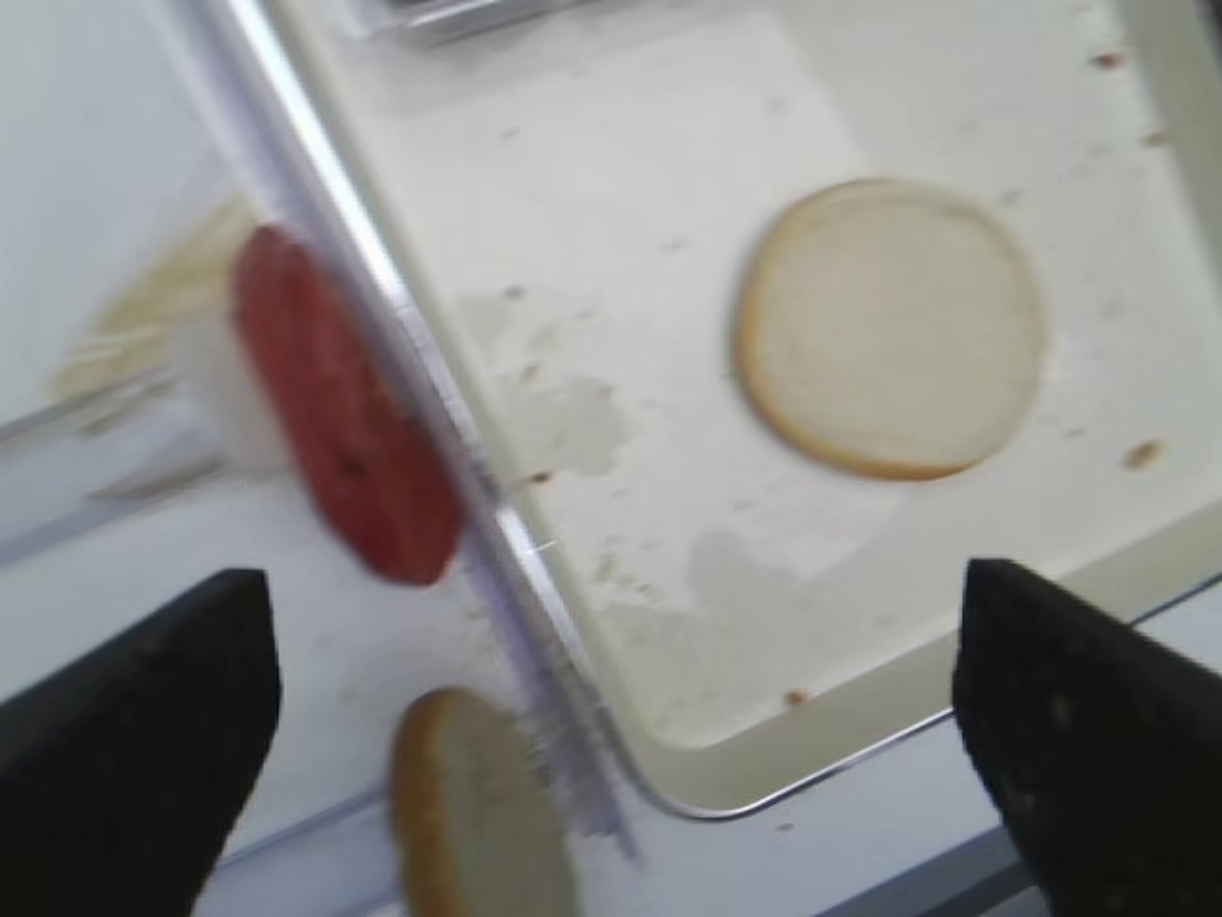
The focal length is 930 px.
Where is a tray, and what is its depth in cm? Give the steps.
Location: (575, 172)
Edge pixels: (464, 442), (1173, 168)
Size in the image = sqrt((1173 - 464)**2 + (442 - 168)**2) = 760 px
Real size ~ 24.0 cm
Distance = focal length * real size / size in the image = 930 * 24.0 / 760 = 29.4 cm
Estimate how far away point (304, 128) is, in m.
0.250
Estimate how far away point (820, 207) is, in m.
0.281
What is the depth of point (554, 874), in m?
0.253
